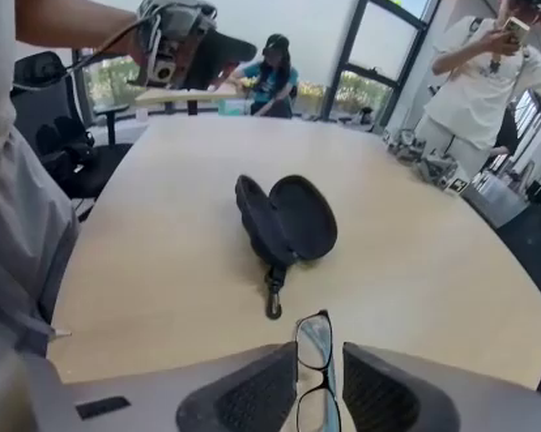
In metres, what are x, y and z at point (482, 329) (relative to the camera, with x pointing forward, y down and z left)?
(0.167, 0.175, -0.333)

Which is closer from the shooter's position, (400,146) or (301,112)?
(400,146)

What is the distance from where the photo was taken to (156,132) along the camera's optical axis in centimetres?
58.0

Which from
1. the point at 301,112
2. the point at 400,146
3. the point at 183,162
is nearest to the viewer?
the point at 183,162

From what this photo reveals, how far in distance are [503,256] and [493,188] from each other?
4.537 metres

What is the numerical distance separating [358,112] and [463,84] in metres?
1.843

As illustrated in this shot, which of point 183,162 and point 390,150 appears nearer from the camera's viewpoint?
point 183,162

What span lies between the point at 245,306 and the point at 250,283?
0.098 feet

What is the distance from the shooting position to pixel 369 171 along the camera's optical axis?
506 millimetres

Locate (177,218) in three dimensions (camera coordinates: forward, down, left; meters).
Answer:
(0.320, 0.002, 0.150)

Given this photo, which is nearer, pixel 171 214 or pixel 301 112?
pixel 171 214

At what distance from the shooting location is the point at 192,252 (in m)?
0.273

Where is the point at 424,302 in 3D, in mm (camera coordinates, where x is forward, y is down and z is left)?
(217, 125, -223)

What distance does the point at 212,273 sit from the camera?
25.0cm

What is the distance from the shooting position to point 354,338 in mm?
184

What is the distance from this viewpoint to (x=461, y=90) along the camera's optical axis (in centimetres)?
52.1

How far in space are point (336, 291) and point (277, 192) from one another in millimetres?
172

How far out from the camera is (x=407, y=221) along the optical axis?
36.0cm

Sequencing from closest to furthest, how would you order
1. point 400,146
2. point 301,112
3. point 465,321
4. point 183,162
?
point 465,321, point 183,162, point 400,146, point 301,112

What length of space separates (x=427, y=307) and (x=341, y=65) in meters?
2.483

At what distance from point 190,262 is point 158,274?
0.043 meters

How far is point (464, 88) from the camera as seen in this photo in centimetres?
51.0

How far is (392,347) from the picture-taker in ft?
0.565
